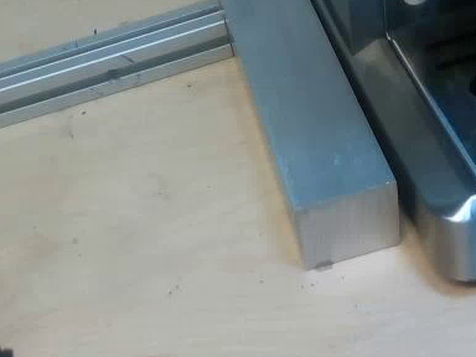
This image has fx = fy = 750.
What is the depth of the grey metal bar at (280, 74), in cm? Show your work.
True size ≈ 5.1 cm
Opposite edges: (248, 85), (336, 57)
Size in the image = √((336 − 248)² + (85 − 57)²) = 92 px
Distance = focal length × true size ÷ size in the image = 750 × 5.1 ÷ 92 = 41.6 cm
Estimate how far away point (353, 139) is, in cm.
37.2
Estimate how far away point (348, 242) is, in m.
0.375
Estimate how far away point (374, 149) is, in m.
0.365
